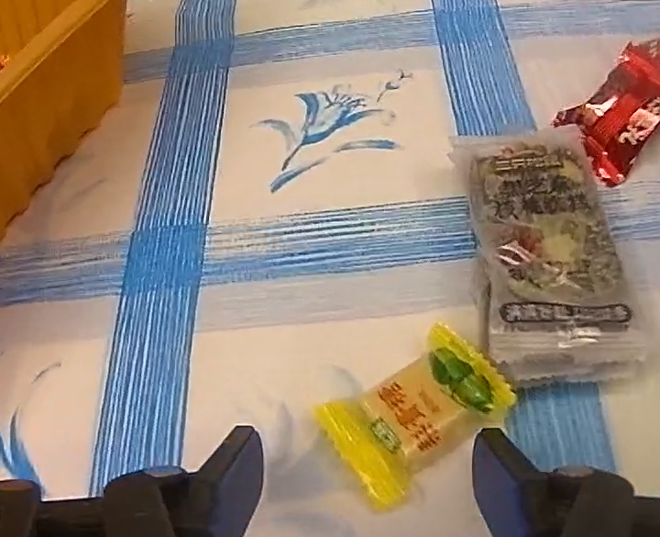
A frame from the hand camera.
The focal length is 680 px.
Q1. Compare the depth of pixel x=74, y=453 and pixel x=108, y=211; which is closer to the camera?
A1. pixel x=74, y=453

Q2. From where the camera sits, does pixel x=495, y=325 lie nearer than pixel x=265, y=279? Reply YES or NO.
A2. YES

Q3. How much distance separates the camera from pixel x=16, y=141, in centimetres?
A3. 22.2 centimeters

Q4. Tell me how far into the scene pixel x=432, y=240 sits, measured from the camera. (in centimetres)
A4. 21.4 centimeters

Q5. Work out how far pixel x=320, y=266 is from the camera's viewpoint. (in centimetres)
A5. 21.4 centimeters

